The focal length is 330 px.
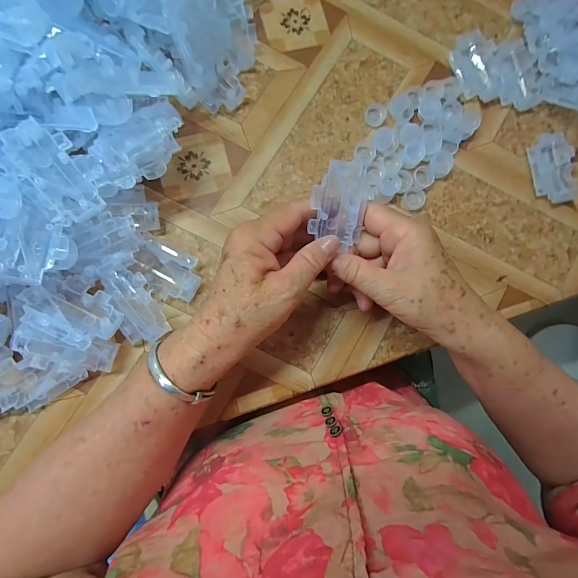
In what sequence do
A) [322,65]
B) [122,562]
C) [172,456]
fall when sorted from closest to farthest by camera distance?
[122,562] → [172,456] → [322,65]

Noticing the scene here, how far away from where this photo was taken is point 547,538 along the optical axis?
19.3 cm

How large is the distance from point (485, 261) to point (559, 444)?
0.165 meters

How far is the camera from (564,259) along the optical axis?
340 millimetres

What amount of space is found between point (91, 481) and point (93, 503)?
1.5 centimetres

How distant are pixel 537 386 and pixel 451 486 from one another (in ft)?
0.328

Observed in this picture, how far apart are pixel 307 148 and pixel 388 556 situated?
313 millimetres

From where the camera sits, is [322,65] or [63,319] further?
[322,65]

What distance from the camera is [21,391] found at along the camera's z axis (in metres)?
0.265

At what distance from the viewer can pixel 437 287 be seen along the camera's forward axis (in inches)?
8.92

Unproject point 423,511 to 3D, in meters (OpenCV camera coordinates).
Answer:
(0.083, 0.137, 0.203)

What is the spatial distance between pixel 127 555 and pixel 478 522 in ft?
0.695

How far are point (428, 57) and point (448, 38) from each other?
0.104ft

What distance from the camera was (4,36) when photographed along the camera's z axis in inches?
8.37

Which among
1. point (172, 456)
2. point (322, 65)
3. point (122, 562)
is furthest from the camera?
point (322, 65)

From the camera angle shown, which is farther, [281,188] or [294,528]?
[281,188]

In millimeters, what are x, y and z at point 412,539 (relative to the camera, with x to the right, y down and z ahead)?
(68, 137, 181)

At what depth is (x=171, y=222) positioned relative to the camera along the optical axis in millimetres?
296

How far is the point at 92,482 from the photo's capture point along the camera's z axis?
20.9 centimetres

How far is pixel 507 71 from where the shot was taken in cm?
34.7

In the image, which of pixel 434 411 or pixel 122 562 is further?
pixel 434 411

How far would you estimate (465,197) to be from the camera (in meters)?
0.333

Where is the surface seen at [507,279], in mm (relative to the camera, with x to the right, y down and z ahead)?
(218, -9, 328)
